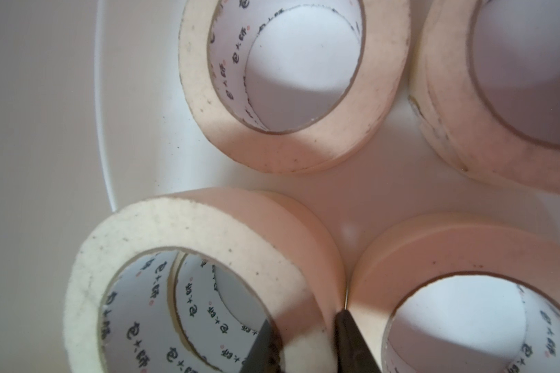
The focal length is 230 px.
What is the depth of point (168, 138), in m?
0.155
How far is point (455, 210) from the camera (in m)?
0.130
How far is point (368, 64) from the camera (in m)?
0.103
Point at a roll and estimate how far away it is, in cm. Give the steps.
Pixel: (225, 18)
Endpoints: (181, 82), (398, 82)
Apparent span = 398 - 181 = 217 px
Physical span ≈ 10.6 cm
Distance from the camera = focal length * physical span / apparent span = 230 * 10.6 / 217 = 11.2 cm
